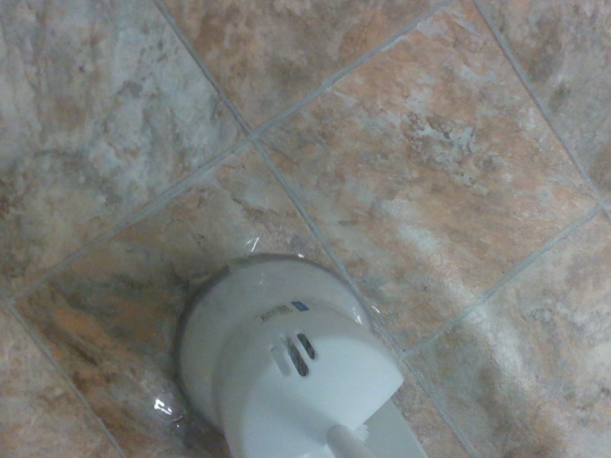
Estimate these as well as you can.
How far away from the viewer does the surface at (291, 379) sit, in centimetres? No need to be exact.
That's 32 centimetres.
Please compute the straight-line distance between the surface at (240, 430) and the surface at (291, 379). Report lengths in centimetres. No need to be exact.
My estimate is 3 centimetres.
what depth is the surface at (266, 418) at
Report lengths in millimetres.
Somewhere near 321 millimetres.
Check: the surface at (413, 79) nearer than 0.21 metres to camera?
No.
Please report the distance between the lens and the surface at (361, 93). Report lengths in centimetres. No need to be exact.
The surface at (361, 93) sits about 50 centimetres away.
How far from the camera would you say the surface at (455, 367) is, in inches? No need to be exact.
I'd say 21 inches.
